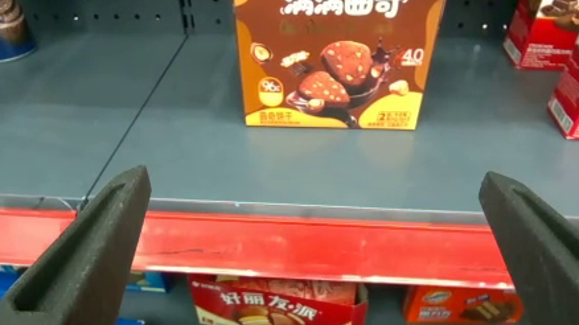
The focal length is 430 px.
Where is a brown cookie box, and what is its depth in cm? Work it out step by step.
Position in the image: (344, 37)
Opposite edges: (238, 44), (434, 44)
Apparent size = 434 − 238 = 196 px
Real size ≈ 13.6 cm
Depth = focal length × real size ÷ apparent size = 430 × 13.6 ÷ 196 = 29.8 cm
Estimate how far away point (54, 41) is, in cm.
50.2
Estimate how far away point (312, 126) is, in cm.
34.9
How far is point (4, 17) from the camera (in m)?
0.44
